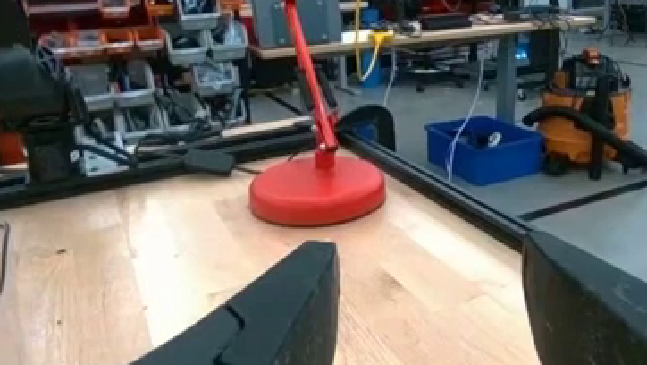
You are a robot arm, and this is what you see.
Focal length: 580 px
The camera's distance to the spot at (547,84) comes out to 9 feet.
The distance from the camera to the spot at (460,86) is 14 feet.
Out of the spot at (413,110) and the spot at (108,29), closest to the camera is the spot at (108,29).
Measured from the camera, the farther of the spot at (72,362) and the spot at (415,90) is the spot at (415,90).
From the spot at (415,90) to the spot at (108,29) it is 9 feet.
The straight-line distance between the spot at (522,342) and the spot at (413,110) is 11 feet.
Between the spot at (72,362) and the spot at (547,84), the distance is 9 feet.
